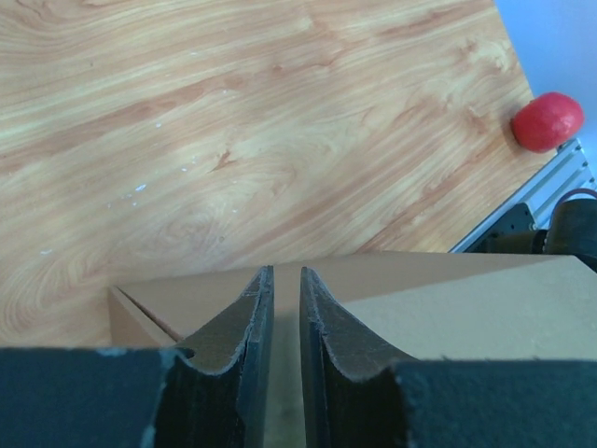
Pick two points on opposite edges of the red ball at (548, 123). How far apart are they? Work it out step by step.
Physical size ≈ 6.7 cm
Edges: (532, 101), (562, 142)
Size in the image = sqrt((562 - 532)^2 + (142 - 101)^2) = 51 px
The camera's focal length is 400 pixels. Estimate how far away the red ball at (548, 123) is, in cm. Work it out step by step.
Depth = focal length * physical size / size in the image = 400 * 6.7 / 51 = 52.5 cm
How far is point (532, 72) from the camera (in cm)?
64.0
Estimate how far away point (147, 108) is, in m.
0.321
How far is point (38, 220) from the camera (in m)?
0.275
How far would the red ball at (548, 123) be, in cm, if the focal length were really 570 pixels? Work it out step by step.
Depth = focal length * physical size / size in the image = 570 * 6.7 / 51 = 74.9 cm
